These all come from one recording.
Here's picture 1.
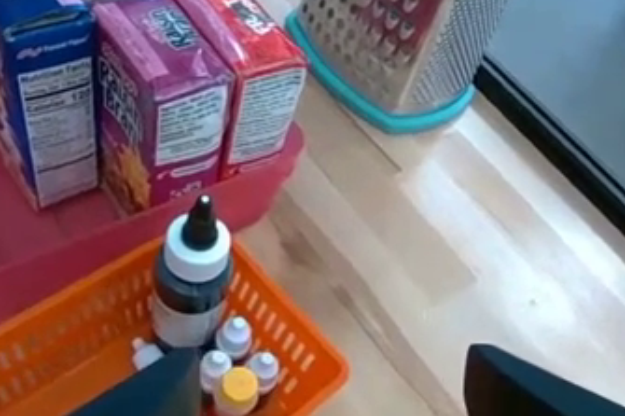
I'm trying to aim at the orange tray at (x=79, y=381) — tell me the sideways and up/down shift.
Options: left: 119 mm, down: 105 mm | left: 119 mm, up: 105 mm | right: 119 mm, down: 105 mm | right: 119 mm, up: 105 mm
left: 119 mm, down: 105 mm
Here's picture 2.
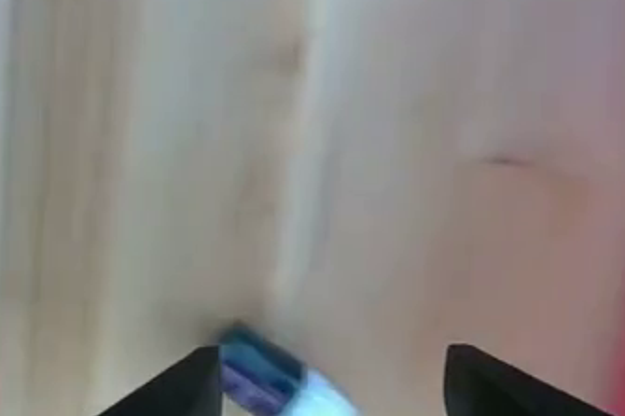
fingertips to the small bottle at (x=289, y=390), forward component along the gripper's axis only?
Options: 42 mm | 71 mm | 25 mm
42 mm
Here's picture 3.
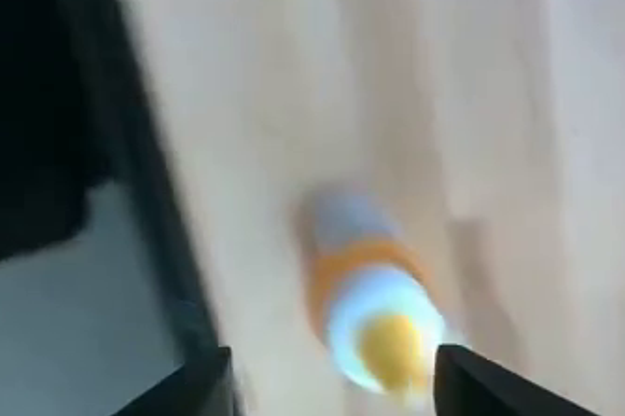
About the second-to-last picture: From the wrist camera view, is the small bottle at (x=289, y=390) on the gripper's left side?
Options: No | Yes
Yes
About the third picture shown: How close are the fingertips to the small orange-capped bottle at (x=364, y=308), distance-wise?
34 mm
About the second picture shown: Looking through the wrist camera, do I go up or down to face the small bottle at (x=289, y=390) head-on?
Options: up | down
down
